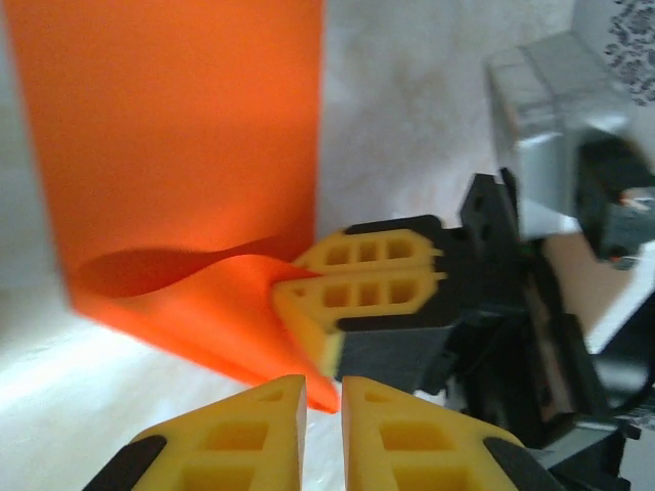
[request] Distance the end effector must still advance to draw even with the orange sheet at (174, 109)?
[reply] 53 mm in the pointing direction.
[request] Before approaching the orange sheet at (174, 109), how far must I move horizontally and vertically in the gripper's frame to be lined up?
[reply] Move 44 mm to the left and 57 mm up.
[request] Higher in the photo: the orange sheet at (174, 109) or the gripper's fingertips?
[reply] In the photo, the orange sheet at (174, 109) appears higher than the gripper's fingertips.
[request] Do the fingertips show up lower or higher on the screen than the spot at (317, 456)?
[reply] The fingertips are higher in the shot.
